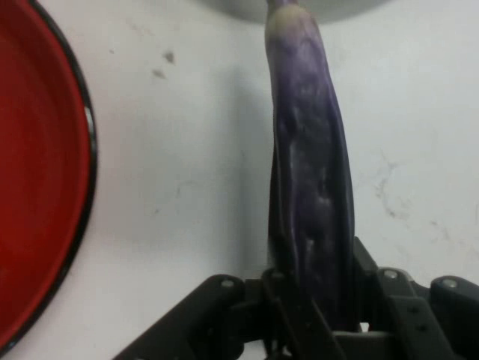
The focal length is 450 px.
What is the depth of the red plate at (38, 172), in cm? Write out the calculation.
True size ≈ 14.8 cm
Edges: (48, 16), (48, 303)
Apparent size = 303 - 16 = 287 px
Distance = focal length × true size / apparent size = 450 × 14.8 / 287 = 23.2 cm
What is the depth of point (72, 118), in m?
0.244
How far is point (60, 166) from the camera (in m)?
0.252
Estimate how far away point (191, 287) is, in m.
0.251
